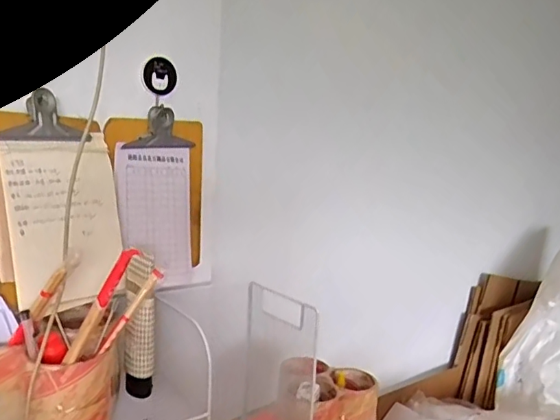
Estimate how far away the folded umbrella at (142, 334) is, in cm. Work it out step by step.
Opposite edges: (141, 253), (138, 399)
Physical span: about 16.9 cm
Span in pixels = sqrt((141 - 138)^2 + (399 - 253)^2) = 146 px
Focal length: about 510 px
Depth = focal length * physical span / span in pixels = 510 * 16.9 / 146 = 59.0 cm
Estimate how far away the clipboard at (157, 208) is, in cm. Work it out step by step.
Opposite edges: (153, 105), (173, 287)
Physical span: about 24.8 cm
Span in pixels = sqrt((173 - 153)^2 + (287 - 105)^2) = 183 px
Depth = focal length * physical span / span in pixels = 510 * 24.8 / 183 = 69.1 cm
